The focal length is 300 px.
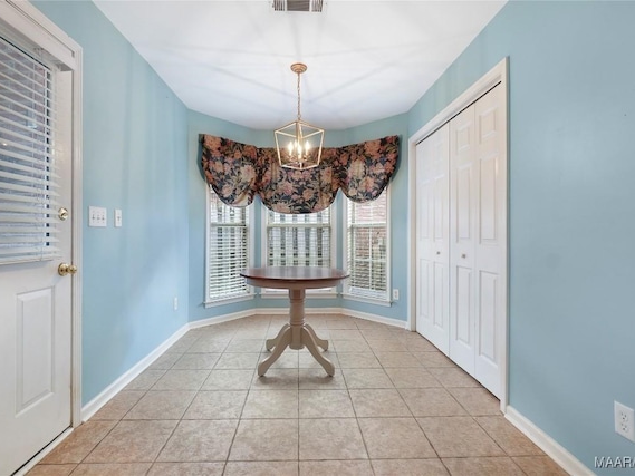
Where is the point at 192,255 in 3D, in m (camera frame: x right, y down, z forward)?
(-1.43, 0.20, 3.32)

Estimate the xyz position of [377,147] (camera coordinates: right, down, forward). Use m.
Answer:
(0.71, -1.07, 3.53)

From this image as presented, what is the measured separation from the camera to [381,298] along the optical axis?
3638mm

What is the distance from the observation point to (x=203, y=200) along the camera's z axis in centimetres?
341

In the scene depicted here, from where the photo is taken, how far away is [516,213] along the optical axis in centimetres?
174

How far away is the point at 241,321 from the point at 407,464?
8.39 feet

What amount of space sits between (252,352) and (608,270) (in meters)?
2.43

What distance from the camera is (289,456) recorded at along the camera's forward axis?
4.66ft

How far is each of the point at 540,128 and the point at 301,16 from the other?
5.06 ft

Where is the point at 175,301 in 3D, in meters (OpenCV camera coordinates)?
(-1.44, 0.64, 2.95)

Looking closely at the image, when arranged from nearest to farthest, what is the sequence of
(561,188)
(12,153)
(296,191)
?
(12,153) < (561,188) < (296,191)

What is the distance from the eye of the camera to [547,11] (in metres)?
1.50

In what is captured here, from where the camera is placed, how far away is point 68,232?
1531 mm

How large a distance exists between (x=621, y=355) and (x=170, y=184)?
3.24 metres

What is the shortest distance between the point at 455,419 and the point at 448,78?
2516 mm

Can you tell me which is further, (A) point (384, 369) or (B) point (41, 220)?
(A) point (384, 369)

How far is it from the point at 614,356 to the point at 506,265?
0.66 meters

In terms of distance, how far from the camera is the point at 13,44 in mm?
1242

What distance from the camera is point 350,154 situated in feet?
12.2

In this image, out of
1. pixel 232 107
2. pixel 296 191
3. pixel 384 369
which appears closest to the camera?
pixel 384 369

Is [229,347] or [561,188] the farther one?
[229,347]

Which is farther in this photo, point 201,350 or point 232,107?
point 232,107

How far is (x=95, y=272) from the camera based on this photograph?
174 centimetres
